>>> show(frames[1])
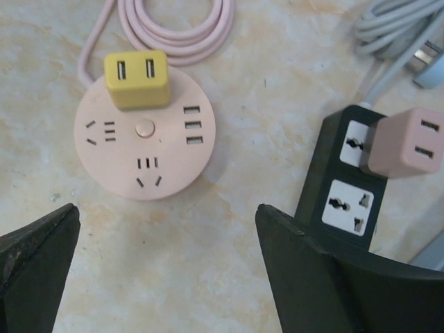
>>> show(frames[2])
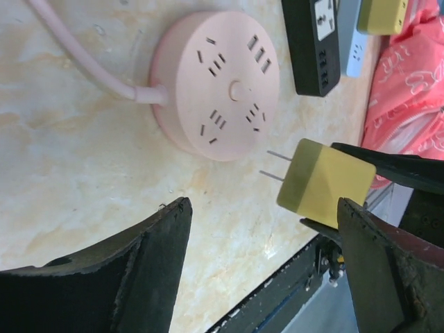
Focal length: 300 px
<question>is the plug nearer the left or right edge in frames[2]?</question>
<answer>right</answer>
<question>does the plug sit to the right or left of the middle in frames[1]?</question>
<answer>left</answer>
